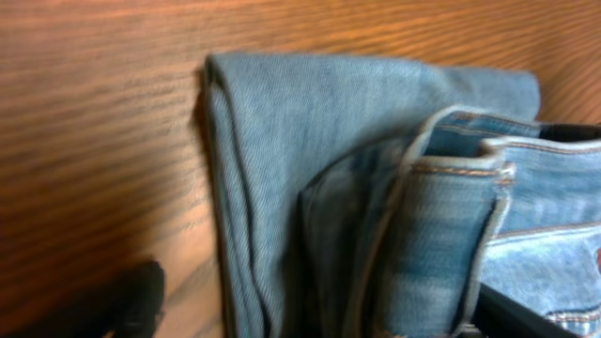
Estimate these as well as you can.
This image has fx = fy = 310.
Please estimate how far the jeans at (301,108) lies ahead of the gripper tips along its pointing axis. Approx. 3.8 cm
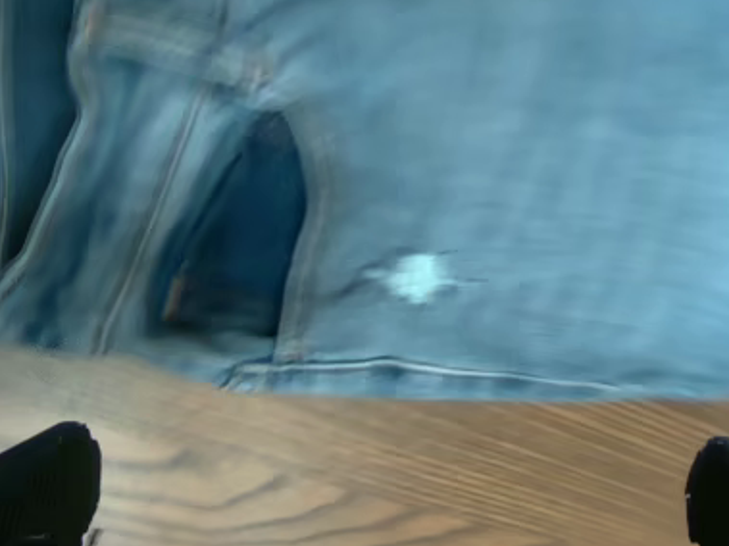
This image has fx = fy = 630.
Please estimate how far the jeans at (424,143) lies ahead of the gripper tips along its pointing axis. Approx. 14.9 cm
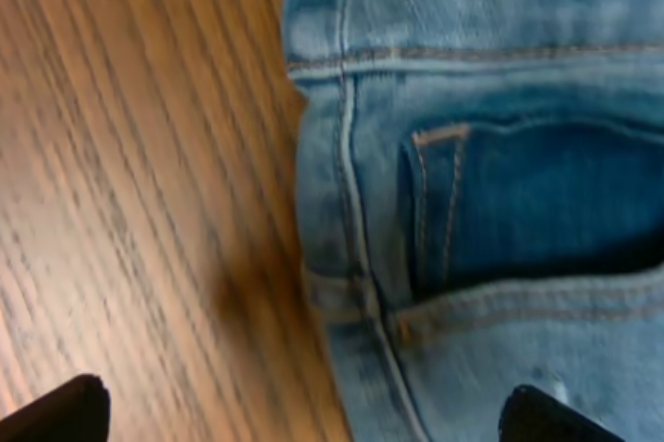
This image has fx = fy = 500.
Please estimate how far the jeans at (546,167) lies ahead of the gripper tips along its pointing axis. Approx. 4.2 cm
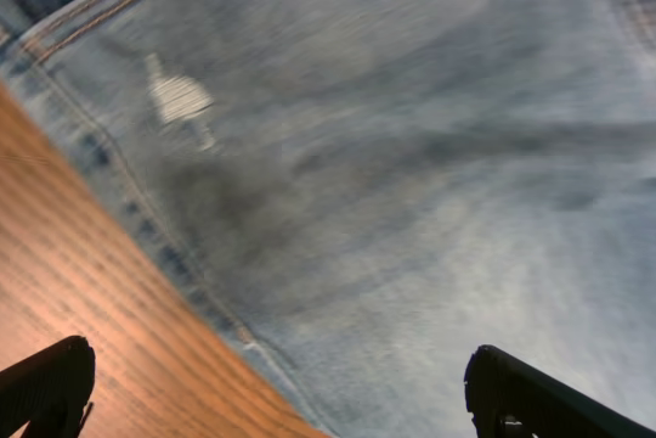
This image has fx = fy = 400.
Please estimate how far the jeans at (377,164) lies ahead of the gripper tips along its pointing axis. Approx. 9.3 cm
